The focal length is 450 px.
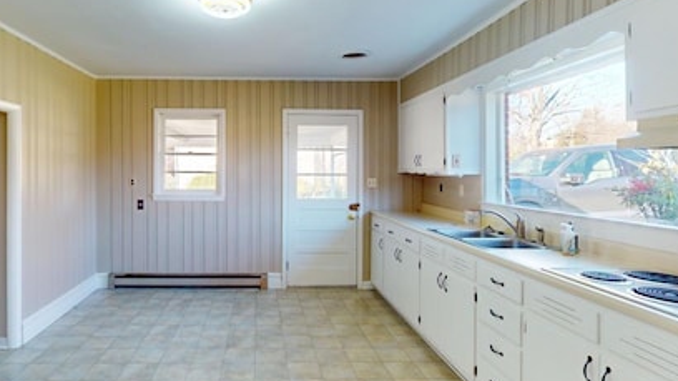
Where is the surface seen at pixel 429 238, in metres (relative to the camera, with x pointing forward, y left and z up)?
(3.61, -0.65, -0.36)

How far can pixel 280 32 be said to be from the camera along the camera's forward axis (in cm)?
346

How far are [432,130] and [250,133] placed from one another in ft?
6.72

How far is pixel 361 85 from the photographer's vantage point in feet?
17.5

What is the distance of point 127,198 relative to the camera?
4.93 metres

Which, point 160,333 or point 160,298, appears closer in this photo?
point 160,333

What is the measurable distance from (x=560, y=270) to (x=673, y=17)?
112cm

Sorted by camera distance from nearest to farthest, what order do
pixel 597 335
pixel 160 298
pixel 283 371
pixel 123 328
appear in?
1. pixel 597 335
2. pixel 283 371
3. pixel 123 328
4. pixel 160 298

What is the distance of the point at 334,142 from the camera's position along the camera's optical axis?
5345 mm

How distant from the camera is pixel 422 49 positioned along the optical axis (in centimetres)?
413

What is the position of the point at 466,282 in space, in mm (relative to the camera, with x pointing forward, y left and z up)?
(3023, -762, -564)

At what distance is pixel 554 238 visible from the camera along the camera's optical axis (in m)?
3.07

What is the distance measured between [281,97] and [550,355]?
380 centimetres

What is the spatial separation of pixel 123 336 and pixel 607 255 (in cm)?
342

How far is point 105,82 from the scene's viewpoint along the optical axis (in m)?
4.79

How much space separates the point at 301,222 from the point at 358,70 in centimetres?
182

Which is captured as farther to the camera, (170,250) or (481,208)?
(170,250)

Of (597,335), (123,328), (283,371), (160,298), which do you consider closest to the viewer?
(597,335)

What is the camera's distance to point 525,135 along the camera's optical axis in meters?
3.57

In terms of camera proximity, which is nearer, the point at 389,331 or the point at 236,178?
the point at 389,331

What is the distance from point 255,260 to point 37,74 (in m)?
2.96

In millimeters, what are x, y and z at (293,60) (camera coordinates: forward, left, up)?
(4358, 468, 1277)

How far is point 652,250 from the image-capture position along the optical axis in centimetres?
239
